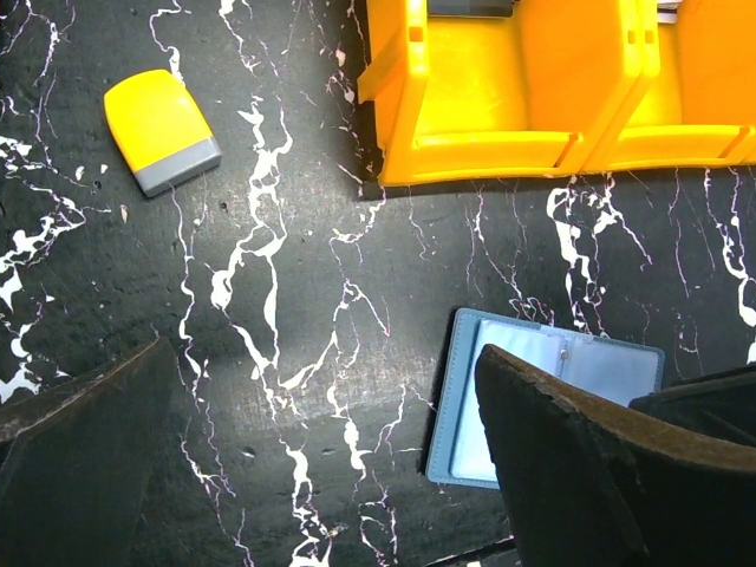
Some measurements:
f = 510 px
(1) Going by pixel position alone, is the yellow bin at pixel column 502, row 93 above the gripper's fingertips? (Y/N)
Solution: Y
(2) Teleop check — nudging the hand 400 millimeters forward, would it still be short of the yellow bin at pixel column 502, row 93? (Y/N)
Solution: N
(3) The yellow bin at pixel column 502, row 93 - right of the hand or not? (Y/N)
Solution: Y
